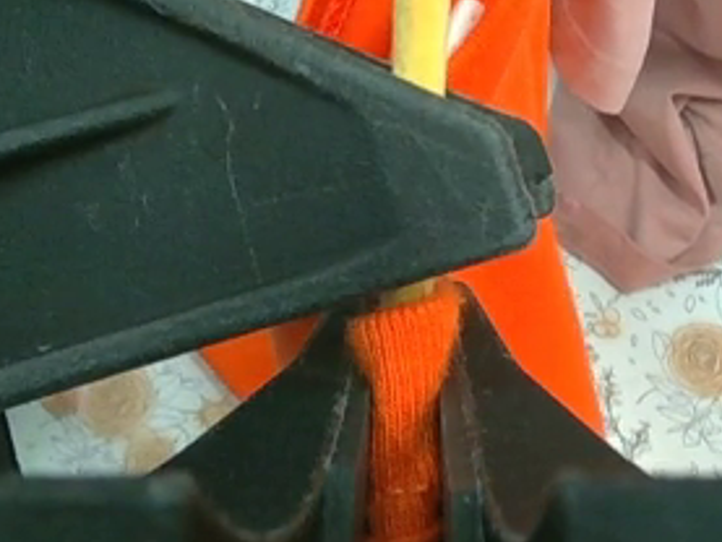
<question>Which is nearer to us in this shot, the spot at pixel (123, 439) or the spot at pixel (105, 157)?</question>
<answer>The spot at pixel (105, 157).</answer>
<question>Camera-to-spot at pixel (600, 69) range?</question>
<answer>406 mm.</answer>
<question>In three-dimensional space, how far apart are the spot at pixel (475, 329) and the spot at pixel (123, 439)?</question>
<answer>444 mm.</answer>
